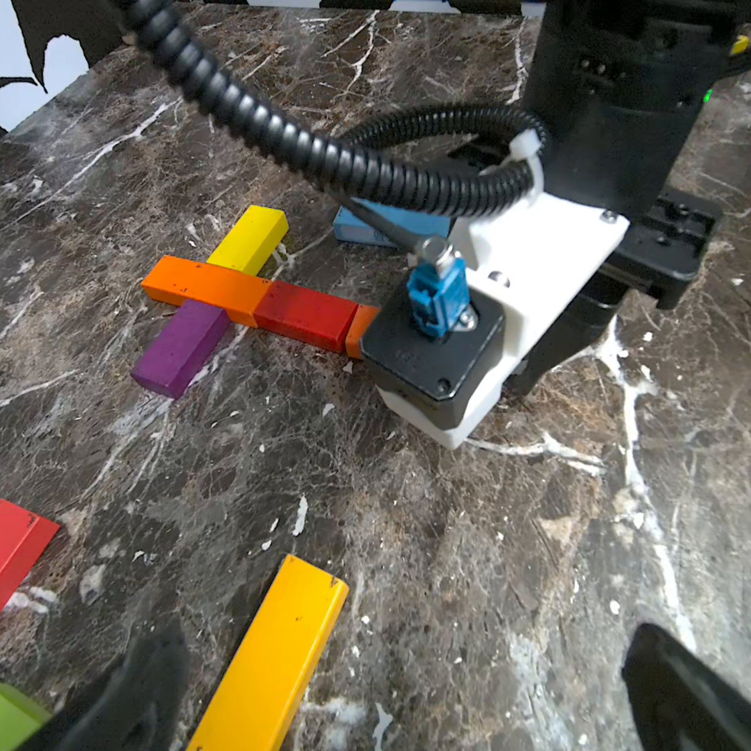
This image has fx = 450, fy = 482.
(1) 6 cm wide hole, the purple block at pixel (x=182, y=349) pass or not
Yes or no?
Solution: yes
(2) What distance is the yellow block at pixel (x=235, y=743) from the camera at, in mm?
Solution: Somewhere near 166 mm.
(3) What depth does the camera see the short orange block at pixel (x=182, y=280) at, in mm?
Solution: The short orange block at pixel (x=182, y=280) sits about 301 mm away.
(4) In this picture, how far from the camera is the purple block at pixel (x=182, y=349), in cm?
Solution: 27 cm or so.
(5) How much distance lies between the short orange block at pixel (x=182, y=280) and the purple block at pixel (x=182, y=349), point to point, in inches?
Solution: About 2 in, straight-line.
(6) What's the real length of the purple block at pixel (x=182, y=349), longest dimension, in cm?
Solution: Best guess, 6 cm.
